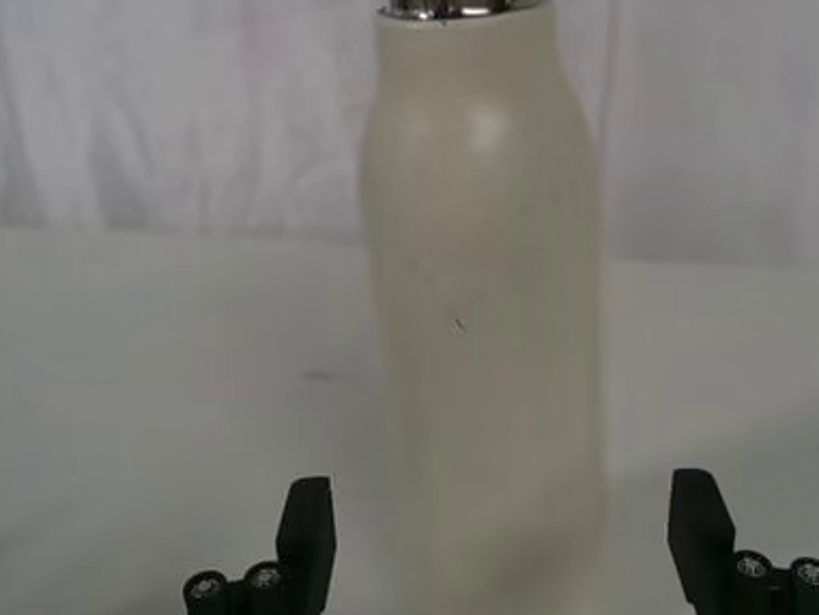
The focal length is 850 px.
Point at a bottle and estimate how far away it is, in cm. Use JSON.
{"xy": [478, 160], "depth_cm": 20.5}
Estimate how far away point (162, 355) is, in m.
0.480
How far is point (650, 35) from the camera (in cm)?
54.4
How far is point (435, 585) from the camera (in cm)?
27.1
